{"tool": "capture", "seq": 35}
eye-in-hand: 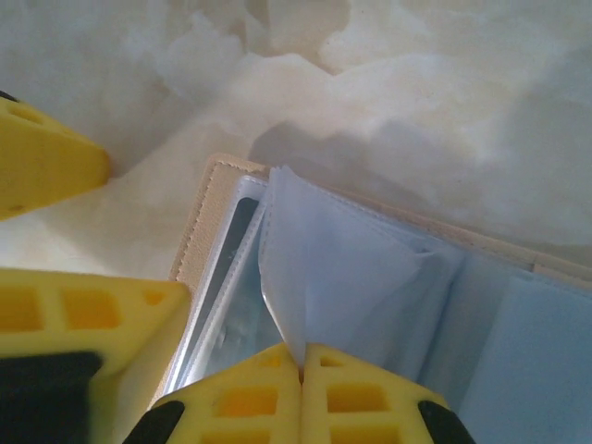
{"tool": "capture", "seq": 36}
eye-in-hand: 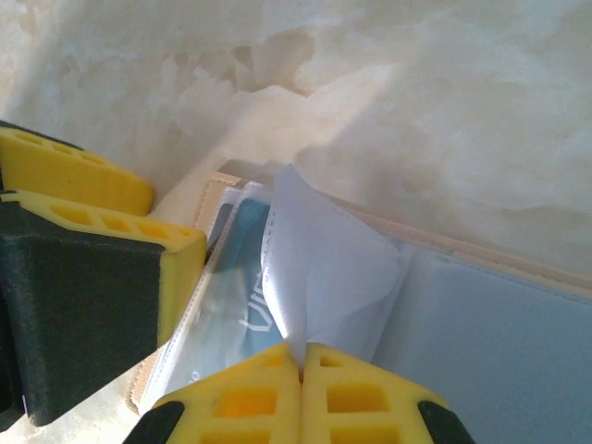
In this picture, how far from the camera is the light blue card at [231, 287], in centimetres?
14.2cm

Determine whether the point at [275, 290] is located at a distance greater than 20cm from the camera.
no

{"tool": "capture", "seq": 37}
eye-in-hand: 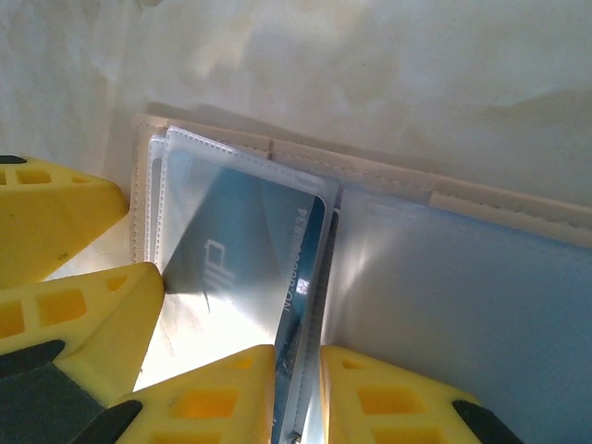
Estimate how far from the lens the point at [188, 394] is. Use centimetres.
6.8cm

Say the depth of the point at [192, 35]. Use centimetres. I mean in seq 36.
17.3cm

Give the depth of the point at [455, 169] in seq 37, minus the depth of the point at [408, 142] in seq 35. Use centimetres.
-3.8cm

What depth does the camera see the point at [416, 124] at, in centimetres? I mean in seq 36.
12.1cm

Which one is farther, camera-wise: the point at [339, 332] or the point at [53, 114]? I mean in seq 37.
the point at [53, 114]

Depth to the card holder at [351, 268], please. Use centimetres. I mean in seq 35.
11.0cm

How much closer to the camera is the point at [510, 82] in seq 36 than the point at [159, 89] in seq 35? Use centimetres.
3.1cm

